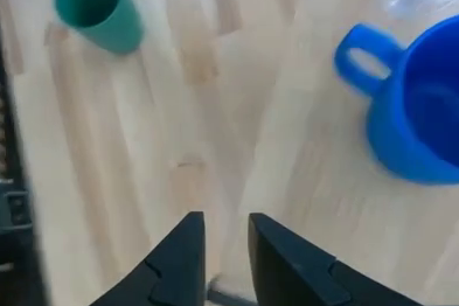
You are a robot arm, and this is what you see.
- Sorting items by how far they are from the camera, farthest first, does the green cup come after the handle?
(a) no (b) yes
- (a)
- For a narrow frame that holds only half the photo, right or left, which half should go in so the green cup is excluded?
(a) left (b) right
- (b)
- Imagine walking toward the camera from a point far beyond both objects along its line of sight. Which would you reach second, the handle or the green cup?
(a) the green cup (b) the handle
- (b)
- If you faced the camera, which of your ears, right or left, would be farther from the green cup?
(a) right (b) left
- (b)
- If the gripper swept sideways toward the handle, which of its sides, right or left, would the gripper reach last, as seen from the camera?
(a) left (b) right
- (b)
- If the gripper's shell got scuffed by the handle, which side, left or right in the camera's view, would the scuff most likely be on?
(a) left (b) right
- (b)
